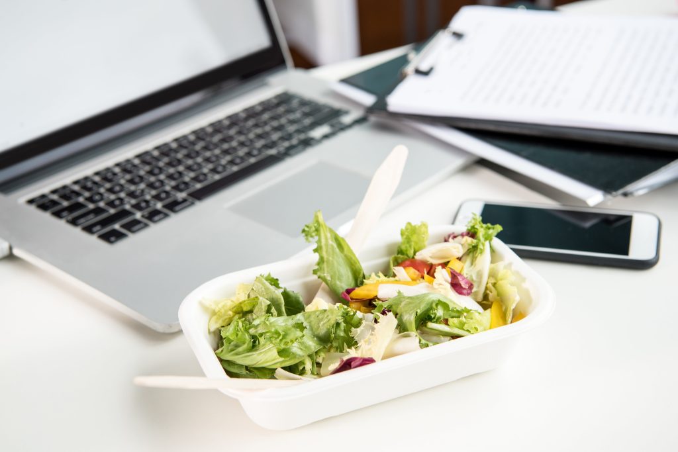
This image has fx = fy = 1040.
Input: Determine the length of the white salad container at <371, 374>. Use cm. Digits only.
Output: 18.4
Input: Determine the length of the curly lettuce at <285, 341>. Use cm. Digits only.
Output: 7.5
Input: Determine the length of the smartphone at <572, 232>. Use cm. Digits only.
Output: 13.0
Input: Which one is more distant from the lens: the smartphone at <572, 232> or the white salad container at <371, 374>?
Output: smartphone
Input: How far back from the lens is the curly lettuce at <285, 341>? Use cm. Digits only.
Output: 52.3
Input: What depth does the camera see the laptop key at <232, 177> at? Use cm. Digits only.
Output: 75.1
